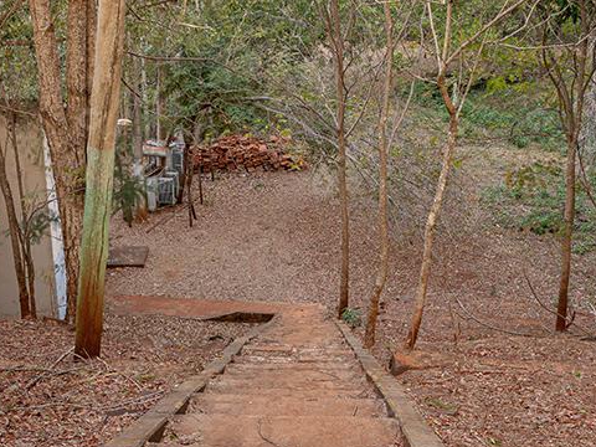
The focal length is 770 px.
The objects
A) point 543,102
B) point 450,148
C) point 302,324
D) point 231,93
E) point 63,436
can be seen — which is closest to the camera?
point 63,436

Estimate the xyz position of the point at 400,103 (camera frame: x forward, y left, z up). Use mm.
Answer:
(15866, -2030, 2389)

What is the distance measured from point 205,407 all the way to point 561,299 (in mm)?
5932

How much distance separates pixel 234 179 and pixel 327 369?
1388cm

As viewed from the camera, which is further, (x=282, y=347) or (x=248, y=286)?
(x=248, y=286)

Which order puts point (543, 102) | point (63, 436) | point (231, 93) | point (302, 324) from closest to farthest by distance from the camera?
point (63, 436) < point (302, 324) < point (543, 102) < point (231, 93)

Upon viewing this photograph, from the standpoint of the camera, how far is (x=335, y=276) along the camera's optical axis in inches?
548

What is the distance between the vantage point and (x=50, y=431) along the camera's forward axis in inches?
139

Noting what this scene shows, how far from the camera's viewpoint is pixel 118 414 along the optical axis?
3913 mm

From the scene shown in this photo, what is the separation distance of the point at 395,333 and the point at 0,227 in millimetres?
5054

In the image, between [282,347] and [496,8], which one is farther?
[496,8]

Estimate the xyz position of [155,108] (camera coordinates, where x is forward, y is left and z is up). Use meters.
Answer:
(16.05, 2.99, 2.39)

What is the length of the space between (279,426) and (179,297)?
28.7ft

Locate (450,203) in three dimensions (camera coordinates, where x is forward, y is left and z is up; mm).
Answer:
(14668, -2808, 361)

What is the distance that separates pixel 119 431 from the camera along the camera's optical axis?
3.54 meters

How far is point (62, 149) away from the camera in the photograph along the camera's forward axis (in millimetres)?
6400

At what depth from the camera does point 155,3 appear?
30.3 feet

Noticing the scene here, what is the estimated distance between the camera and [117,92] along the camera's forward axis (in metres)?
4.97

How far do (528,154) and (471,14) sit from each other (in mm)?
8706

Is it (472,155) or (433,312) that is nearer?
(433,312)

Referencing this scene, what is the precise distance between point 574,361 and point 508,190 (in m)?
10.3

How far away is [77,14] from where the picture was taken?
6.00m

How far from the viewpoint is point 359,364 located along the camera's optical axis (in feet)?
20.5
